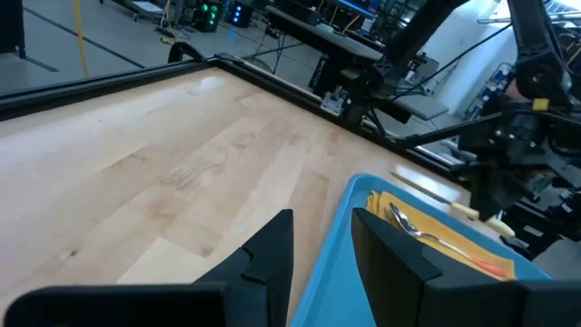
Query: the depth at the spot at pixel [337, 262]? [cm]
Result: roughly 31.7 cm
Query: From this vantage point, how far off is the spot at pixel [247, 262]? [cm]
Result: roughly 6.7 cm
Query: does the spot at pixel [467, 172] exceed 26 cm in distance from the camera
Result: yes
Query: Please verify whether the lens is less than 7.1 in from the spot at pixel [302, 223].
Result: no
